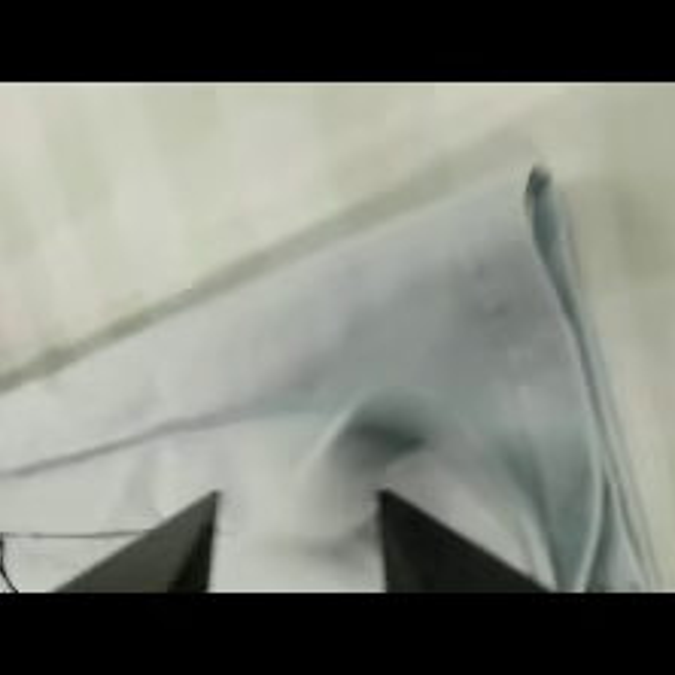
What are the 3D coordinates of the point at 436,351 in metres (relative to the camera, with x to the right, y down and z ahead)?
(0.030, 0.004, 0.213)

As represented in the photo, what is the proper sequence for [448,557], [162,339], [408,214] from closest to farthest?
1. [448,557]
2. [408,214]
3. [162,339]

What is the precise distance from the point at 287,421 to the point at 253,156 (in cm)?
9.8

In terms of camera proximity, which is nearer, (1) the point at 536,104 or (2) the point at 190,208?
(1) the point at 536,104

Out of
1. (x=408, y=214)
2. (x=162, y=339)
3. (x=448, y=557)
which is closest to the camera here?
(x=448, y=557)

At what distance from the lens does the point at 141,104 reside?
0.875 ft

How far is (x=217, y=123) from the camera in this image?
24.4 centimetres

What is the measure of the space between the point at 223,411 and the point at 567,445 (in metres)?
0.148

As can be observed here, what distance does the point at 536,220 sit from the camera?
181 mm

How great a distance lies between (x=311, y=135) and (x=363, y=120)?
21 millimetres

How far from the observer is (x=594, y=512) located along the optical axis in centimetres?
19.5

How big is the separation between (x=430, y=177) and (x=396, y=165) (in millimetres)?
11

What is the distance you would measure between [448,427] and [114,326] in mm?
180

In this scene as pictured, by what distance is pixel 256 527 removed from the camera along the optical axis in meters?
0.300

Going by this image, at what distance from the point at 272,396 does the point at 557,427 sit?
11.4cm

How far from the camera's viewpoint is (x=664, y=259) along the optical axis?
0.166 m

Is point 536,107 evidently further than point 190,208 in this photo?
No

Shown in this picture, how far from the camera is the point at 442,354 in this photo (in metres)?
0.212

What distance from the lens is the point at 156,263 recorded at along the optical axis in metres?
0.291

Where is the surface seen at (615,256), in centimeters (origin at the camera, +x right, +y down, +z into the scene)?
(6.6, -1.9, 17.2)

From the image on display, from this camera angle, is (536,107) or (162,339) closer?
(536,107)

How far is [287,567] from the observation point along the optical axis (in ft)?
0.965

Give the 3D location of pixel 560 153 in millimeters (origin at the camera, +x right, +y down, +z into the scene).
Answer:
(53, -44, 174)
